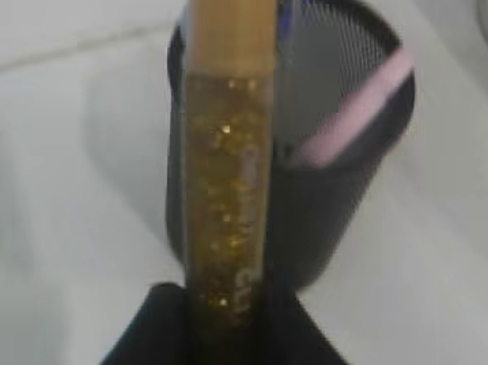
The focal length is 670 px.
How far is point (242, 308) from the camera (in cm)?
10.4
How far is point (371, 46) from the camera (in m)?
0.230
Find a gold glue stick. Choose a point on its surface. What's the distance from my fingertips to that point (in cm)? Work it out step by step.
Where the fingertips would meet: at (220, 331), depth ~ 12.0 cm
Gold glue stick: at (231, 193), depth ~ 9.9 cm
Ahead = object depth - fingertip depth = 9.9 - 12.0 = -2.1 cm
Right of the fingertips ~ 0.1 cm
Down from the fingertips ~ -2.6 cm
Straight-line distance = sqrt(ahead**2 + right**2 + down**2) = sqrt((-2.1)**2 + 0.1**2 + (-2.6)**2) = 3.3 cm
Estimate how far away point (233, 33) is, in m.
0.093
